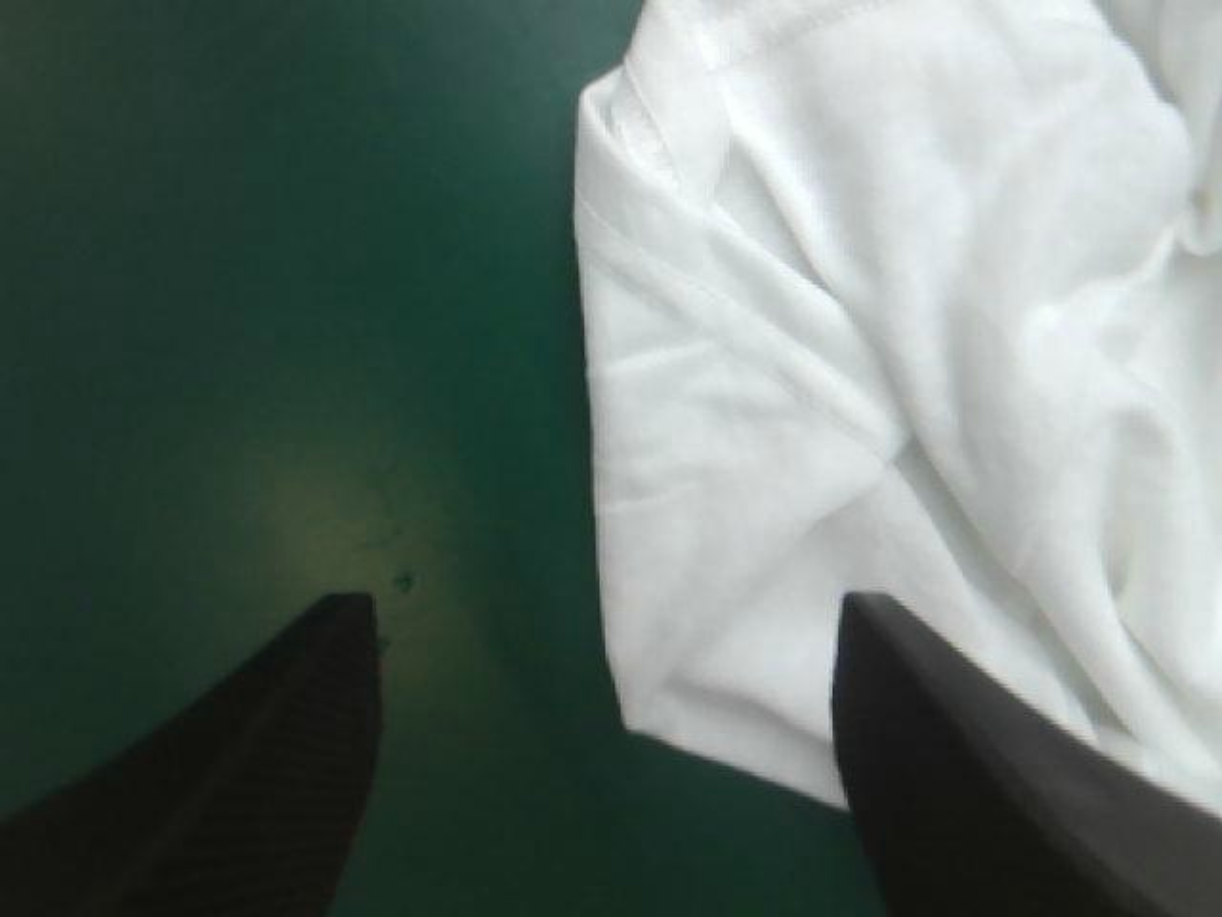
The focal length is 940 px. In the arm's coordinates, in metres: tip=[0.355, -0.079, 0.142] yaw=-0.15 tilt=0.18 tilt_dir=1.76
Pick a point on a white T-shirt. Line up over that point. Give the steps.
White T-shirt: at (902, 239)
Where the gripper would land: (628, 517)
Offset right in the picture ≈ 0.049 m
Offset up in the picture ≈ 0.050 m
Picture right, in the arm's axes = (cos(yaw), sin(yaw)) = (cos(-0.15), sin(-0.15)) = (0.989, -0.149)
Picture up, in the arm's axes = (-sin(yaw), cos(yaw)) = (0.149, 0.989)
Move = offset right * picture right + offset up * picture up = 0.049 * (0.989, -0.149) + 0.050 * (0.149, 0.989) = (0.056, 0.042) m
New position = tip + move = (0.355, -0.079) + (0.056, 0.042) = (0.411, -0.037) m
Length of the move = sqrt(0.056^2 + 0.042^2) = 0.070 m
Lined up to begin with (within 0.02 m)? 0.070 >= 0.02, so no
